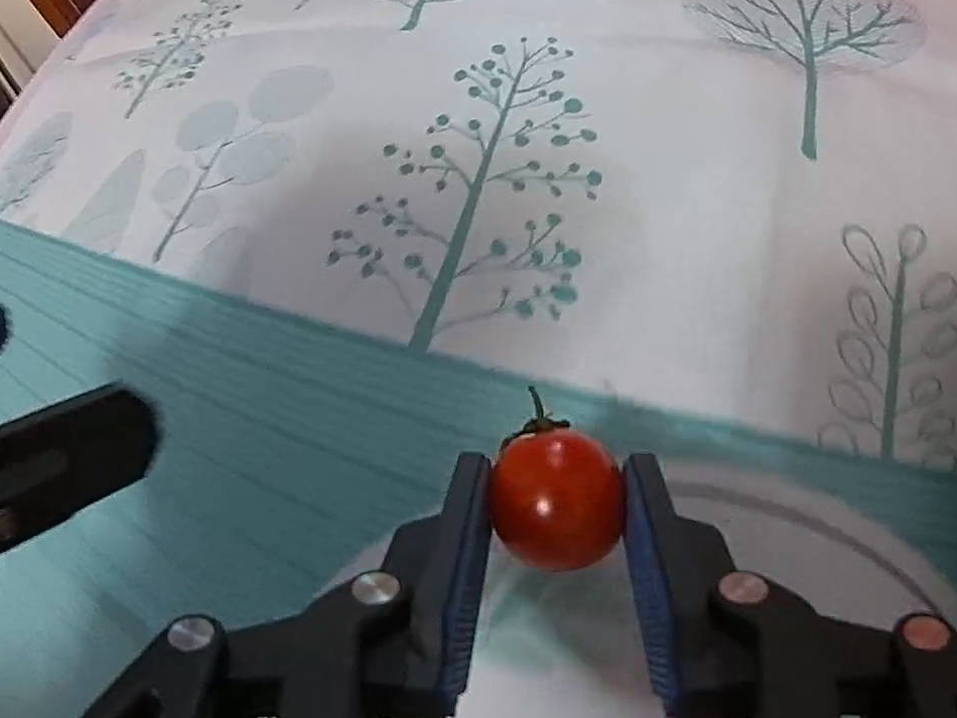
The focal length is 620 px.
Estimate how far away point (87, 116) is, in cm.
27.5
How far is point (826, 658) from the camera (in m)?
0.062
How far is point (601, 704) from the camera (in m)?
0.119
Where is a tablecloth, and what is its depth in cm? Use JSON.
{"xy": [514, 41], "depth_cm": 22.0}
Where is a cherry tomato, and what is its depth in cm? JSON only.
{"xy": [556, 501], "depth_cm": 10.6}
